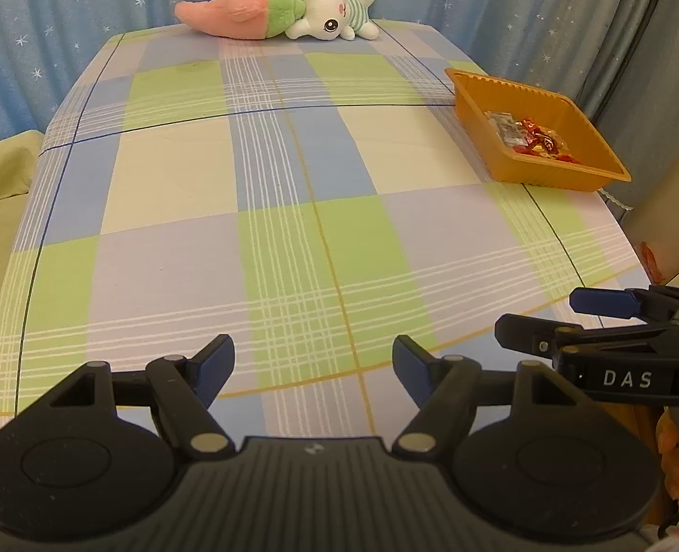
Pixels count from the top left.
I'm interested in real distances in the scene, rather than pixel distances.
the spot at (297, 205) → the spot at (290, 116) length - 15.8 cm.
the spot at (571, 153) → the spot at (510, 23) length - 61.3 cm.
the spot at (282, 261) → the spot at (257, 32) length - 47.2 cm.
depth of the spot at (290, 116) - 42.6 cm.
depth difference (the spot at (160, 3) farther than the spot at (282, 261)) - 24.7 cm.
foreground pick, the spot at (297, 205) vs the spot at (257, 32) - The spot at (297, 205).
